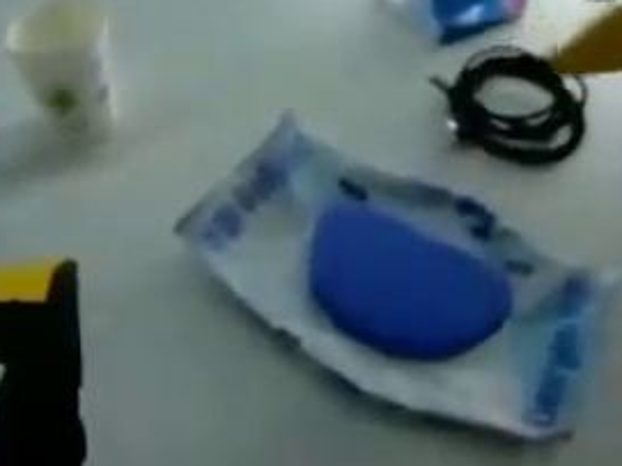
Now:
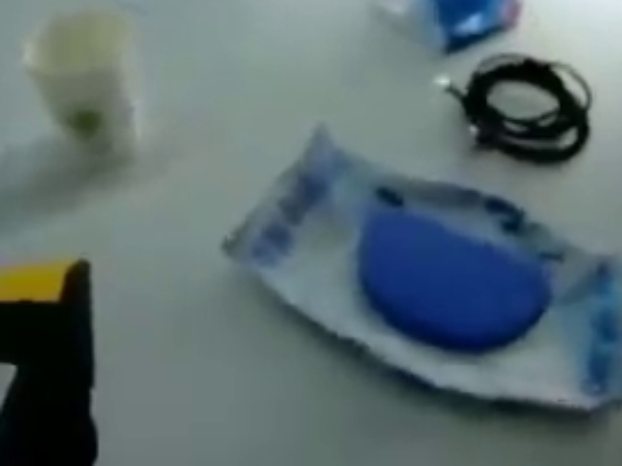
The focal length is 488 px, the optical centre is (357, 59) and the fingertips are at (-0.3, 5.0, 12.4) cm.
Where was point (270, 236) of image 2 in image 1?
[221, 221]
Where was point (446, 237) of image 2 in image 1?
[408, 237]
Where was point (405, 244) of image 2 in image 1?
[361, 241]
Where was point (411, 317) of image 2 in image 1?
[356, 319]
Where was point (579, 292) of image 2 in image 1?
[543, 308]
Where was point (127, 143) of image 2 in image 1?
[102, 122]
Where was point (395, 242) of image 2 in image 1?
[352, 238]
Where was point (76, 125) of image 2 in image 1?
[54, 103]
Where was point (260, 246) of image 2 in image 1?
[210, 230]
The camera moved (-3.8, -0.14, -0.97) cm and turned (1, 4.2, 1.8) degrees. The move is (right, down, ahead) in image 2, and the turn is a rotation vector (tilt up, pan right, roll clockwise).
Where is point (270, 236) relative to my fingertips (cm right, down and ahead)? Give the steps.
Match in image 1: (221, 221)
Lens distortion: significant, but it mostly cancels in the depth
With the camera's turn undone = (221, 221) rotated by (-1, -4.2, -1.8) degrees = (186, 239)
Disparity in x = 186 - 270 = -84 px
Pixels from centre = 186 - 357 = -171 px
Depth = (focal length × move right - pixels from centre × move ahead) / disparity = (488 × (-3.8) - (-171) × (-0.97)) / (-84) = (-1854.4 - 165.87) / (-84) = -2020.27 / (-84) = 24.1 cm
Right of the camera ≈ -4.5 cm
Down from the camera ≈ 9.2 cm
From the fingertips = (right, down, depth) - fingertips = (-4.5, 9.2, 24.1) - (-0.3, 5.0, 12.4) = (-4.2, 4.2, 11.7) cm
Would the fingertips close on that exact spot? no
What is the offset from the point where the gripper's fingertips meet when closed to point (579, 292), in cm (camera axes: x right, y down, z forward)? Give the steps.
Match in image 1: (543, 308)
Lens distortion: too large to triangulate
Estimated depth ≈ 22.3 cm
Right of the camera ≈ 12.1 cm
Down from the camera ≈ 12.6 cm
From the fingertips = (right, down, depth) - fingertips = (12.1, 12.6, 22.3) - (-0.3, 5.0, 12.4) = (12.4, 7.6, 9.9) cm
Would the fingertips close on that exact spot? no
